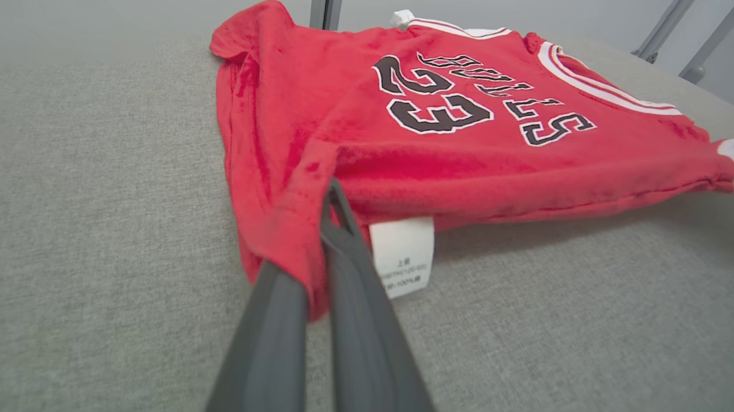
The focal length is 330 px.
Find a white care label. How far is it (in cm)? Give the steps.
Location: (402, 238)
Edges: (400, 220), (410, 291)
Size in the image = √((410 - 400)² + (291 - 220)²) = 72 px
Real size ≈ 2.8 cm
Depth = focal length × real size / size in the image = 330 × 2.8 / 72 = 12.8 cm
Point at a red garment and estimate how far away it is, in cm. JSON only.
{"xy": [467, 130], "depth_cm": 23.3}
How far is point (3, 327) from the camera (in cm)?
11.8
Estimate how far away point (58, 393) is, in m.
0.107
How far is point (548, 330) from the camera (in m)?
0.145
